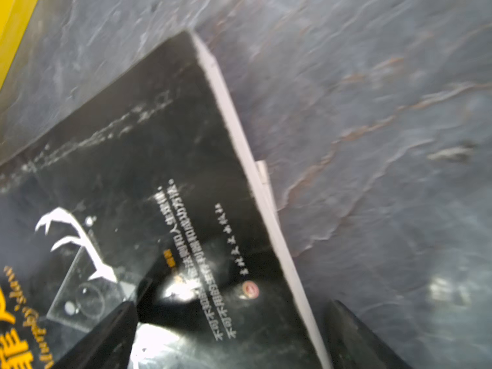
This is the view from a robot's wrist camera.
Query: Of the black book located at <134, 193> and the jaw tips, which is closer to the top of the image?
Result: The black book located at <134, 193> is nearer the top of the image than the jaw tips.
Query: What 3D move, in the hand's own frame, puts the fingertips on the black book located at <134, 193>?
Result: Shift 0.039 m to the left, 0.044 m up and 0.021 m forward.
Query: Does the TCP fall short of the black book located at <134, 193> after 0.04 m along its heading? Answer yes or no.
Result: No
